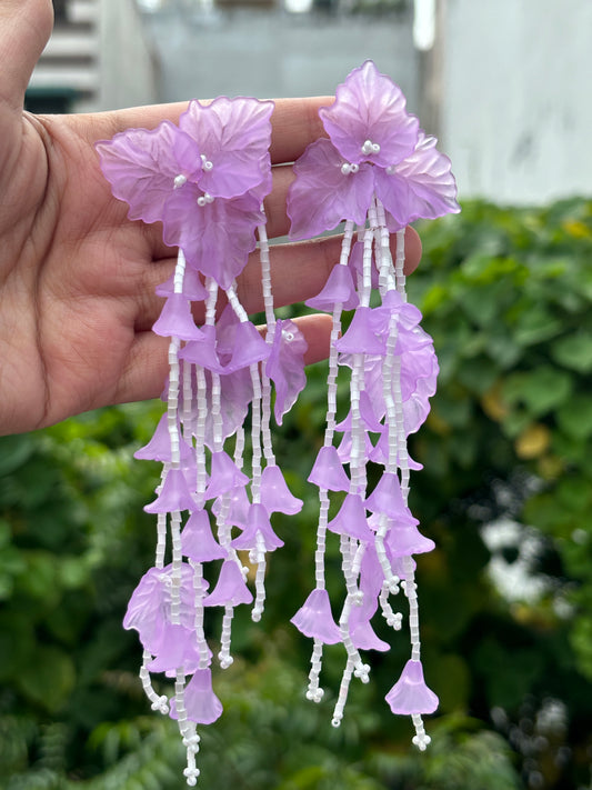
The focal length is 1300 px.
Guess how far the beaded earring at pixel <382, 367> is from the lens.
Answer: Estimated at 0.305 meters.
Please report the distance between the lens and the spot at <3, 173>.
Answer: The depth is 0.325 meters.
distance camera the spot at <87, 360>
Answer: 0.343 meters, roughly.
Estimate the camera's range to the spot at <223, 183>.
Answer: Close to 0.298 meters.
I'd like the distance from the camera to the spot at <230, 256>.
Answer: About 0.305 meters from the camera.
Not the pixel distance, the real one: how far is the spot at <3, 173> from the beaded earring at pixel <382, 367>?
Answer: 0.107 meters
